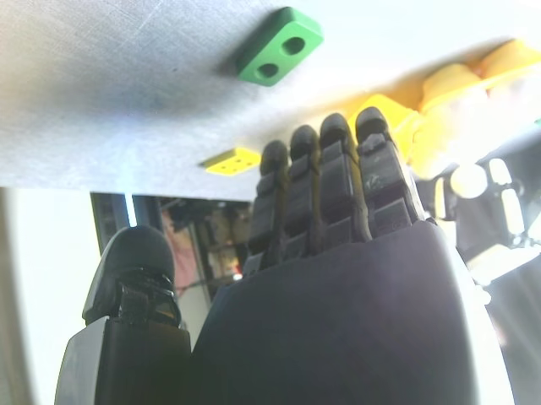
Prompt: the depth at the surface at 376,88? Use metres.
Response: It's about 0.202 m away.

Prompt: dist the surface at 364,50 to the surface at 268,29? Use metres.
Response: About 0.064 m, straight-line.

Prompt: How much more remote from the camera is the surface at 325,85 than the surface at 268,29? Use metres.
Response: 0.061 m more distance.

Prompt: How far are the surface at 24,82 and the surface at 376,88 from each other? Use metres.
Response: Somewhere around 0.199 m.

Prompt: Looking at this photo, what's the depth of the surface at 73,96? Use metres.
Response: 0.129 m or so.

Prompt: depth of the surface at 24,82
Use metres.
Response: The depth is 0.112 m.

Prompt: is the surface at 186,57 behind the surface at 364,50 depth-wise
True or false?
Response: False

